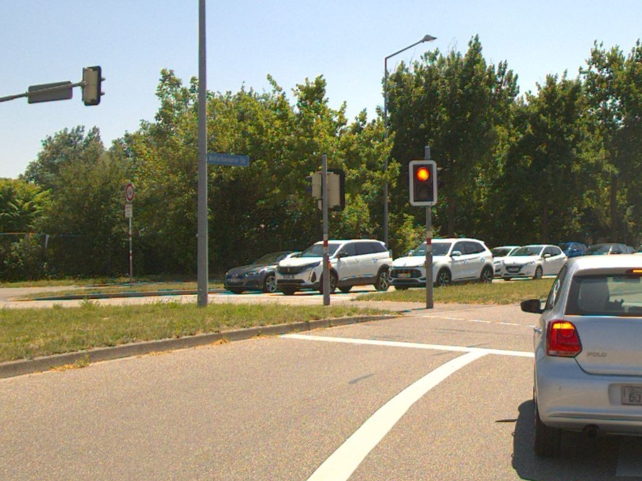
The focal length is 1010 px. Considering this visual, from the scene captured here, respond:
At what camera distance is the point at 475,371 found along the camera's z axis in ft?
40.9

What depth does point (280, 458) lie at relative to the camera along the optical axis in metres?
7.41

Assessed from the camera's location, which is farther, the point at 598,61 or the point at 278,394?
the point at 598,61

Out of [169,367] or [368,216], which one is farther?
[368,216]

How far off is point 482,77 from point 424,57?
9.64 ft

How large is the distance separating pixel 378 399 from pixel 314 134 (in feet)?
100

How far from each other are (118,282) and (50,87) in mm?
13296

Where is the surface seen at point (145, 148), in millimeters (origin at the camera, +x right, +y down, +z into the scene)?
(-7081, -3564, 42055)

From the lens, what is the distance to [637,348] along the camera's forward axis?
6799 millimetres

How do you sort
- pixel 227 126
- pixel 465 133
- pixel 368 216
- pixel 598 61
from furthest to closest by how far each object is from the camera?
pixel 598 61 > pixel 368 216 > pixel 465 133 > pixel 227 126

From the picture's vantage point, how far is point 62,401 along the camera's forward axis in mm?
10113

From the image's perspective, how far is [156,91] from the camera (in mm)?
41874

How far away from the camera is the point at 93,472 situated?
703cm

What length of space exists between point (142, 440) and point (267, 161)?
33510 mm

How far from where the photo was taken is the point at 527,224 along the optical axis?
6561 cm

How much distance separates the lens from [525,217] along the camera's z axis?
65.4 metres

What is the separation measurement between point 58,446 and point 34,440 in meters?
0.55

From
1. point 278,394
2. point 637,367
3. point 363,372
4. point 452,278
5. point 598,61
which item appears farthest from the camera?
point 598,61

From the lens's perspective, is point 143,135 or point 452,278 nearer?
point 452,278

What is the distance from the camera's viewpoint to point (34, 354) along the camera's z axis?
1247cm

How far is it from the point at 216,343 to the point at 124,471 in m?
8.47

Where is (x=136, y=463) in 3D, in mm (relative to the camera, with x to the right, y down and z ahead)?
(-1299, 1508, 7321)

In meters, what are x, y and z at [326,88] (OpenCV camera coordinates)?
(0.21, -5.86, 41.01)
